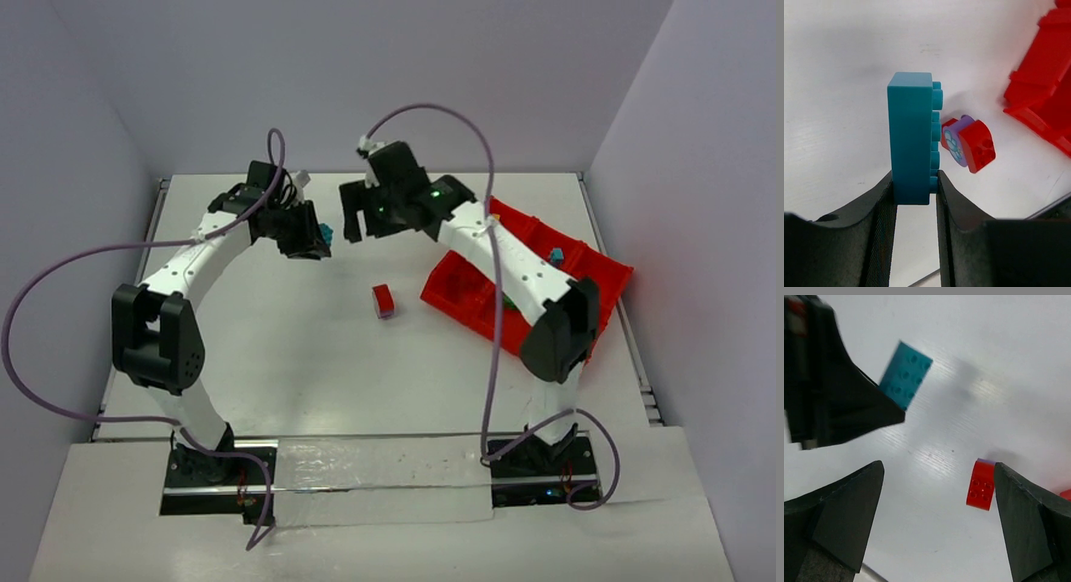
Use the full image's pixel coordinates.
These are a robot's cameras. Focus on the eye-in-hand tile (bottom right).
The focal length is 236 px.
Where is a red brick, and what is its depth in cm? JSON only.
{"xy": [981, 484], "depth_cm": 29.1}
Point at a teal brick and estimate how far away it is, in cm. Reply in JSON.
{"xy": [905, 374], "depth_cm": 20.8}
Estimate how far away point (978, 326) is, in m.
0.345
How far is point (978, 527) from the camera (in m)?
0.375
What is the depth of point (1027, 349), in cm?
33.1
